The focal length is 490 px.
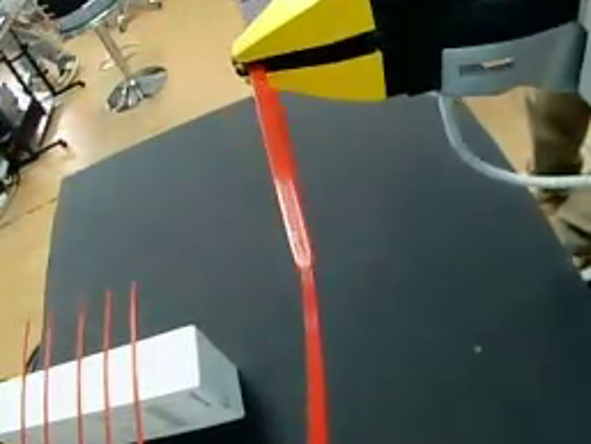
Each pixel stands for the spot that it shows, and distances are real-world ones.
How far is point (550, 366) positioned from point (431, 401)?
0.420 feet

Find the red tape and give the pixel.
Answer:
(309, 304)

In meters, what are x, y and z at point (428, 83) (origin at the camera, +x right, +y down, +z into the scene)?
(0.047, -0.050, 0.166)

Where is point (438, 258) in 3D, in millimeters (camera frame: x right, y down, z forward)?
(162, 41, 536)

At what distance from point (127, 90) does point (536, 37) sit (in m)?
2.649

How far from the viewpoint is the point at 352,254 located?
1.872 ft

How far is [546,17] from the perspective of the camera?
149mm

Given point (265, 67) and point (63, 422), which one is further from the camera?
point (63, 422)

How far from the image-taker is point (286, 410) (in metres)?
0.475

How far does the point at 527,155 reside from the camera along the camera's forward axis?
1.551 meters

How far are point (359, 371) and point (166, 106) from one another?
7.166 ft

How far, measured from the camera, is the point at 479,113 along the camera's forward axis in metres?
1.728

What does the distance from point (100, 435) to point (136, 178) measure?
0.440m

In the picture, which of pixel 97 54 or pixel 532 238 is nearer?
pixel 532 238

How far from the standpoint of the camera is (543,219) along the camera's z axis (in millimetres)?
527

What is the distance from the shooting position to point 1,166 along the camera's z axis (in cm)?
233.1

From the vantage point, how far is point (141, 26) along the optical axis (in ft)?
10.404

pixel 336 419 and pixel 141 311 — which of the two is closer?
pixel 336 419
